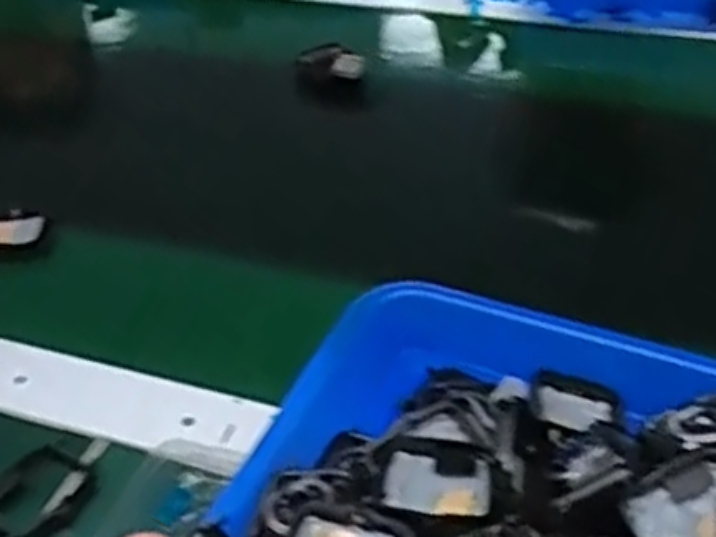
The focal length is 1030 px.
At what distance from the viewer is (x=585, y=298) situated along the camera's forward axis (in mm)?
857

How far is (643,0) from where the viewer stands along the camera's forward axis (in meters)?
0.72

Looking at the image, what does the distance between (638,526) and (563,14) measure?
0.49m

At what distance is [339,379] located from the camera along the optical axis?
1.391 feet

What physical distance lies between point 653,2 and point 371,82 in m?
0.21

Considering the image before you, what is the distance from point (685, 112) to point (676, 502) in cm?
48.3

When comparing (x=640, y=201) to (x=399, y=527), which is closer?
(x=399, y=527)

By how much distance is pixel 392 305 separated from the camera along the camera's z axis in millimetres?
444

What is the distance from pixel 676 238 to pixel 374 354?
44.7 centimetres

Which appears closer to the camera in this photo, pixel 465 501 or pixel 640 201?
pixel 465 501

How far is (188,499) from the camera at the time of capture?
0.44 meters

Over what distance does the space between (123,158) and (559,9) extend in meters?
1.03

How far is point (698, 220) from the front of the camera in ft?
2.64

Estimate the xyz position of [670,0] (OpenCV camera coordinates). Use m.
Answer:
(0.222, -0.189, 0.715)

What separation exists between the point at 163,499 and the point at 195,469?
0.057 ft

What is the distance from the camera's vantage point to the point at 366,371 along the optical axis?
17.05 inches

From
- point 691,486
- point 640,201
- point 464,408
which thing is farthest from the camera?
point 640,201

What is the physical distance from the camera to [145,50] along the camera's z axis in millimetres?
1500

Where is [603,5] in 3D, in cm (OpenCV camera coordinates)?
(17.9, -19.1, 73.6)

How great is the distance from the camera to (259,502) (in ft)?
1.22

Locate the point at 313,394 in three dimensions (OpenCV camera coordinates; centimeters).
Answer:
(-1.8, 5.0, 41.4)

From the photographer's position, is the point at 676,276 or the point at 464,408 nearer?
the point at 464,408

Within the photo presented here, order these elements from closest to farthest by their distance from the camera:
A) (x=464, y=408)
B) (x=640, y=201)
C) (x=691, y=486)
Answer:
(x=691, y=486)
(x=464, y=408)
(x=640, y=201)
